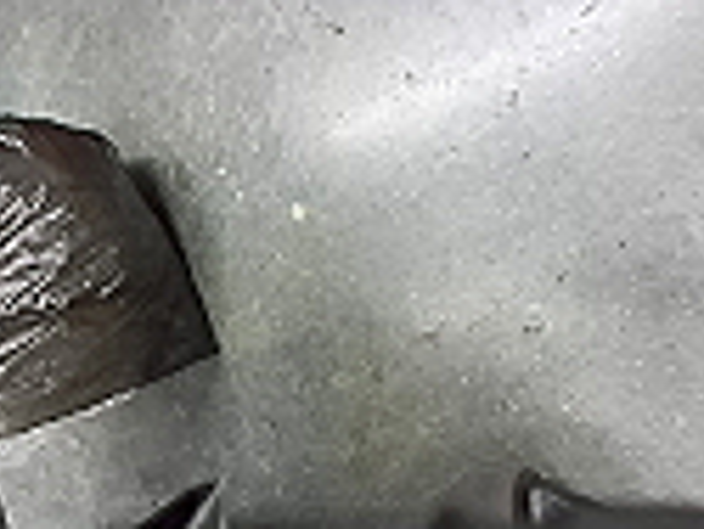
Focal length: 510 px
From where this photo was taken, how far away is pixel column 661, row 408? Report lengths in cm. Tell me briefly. About 36.8 centimetres.
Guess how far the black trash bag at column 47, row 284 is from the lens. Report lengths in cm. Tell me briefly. It's 43.1 centimetres away.
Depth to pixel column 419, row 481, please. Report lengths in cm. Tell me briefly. About 45.3 centimetres from the camera.
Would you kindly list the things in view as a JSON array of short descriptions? ["dark shiny wrinkled object", "grey flat-looking piece at the lower left", "dark shapes at the bottom edge", "speckled grey surface"]
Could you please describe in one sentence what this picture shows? A blurry close view shows a dark, shiny, wrinkled object that looks like plastic at the left, on a speckled grey surface, with dark shapes along the bottom edge.
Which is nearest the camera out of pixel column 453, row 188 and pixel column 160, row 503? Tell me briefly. Should be pixel column 453, row 188.
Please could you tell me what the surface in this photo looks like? It is a grey, speckled surface with a bright, glossy streak of light.
